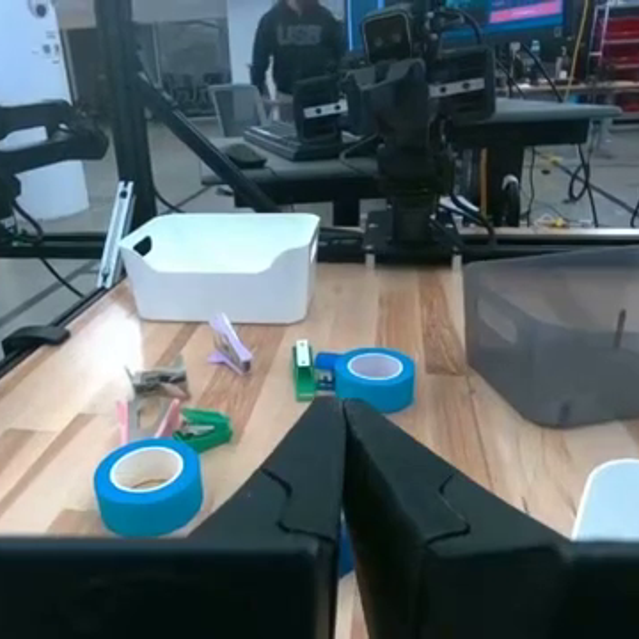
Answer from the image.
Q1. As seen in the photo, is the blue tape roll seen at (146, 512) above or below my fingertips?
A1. In the photo, the blue tape roll seen at (146, 512) is below the fingertips.

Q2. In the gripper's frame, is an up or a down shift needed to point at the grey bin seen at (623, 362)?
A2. It's down in the gripper's frame.

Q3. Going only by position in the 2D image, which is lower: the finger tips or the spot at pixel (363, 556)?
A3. The spot at pixel (363, 556) is lower in the 2D image.

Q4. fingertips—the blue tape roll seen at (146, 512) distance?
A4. My estimate: 0.241 m.

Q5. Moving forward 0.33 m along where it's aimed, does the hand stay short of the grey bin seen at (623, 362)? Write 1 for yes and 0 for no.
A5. 0

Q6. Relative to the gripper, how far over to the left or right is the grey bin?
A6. 0.213 m right, approximately.

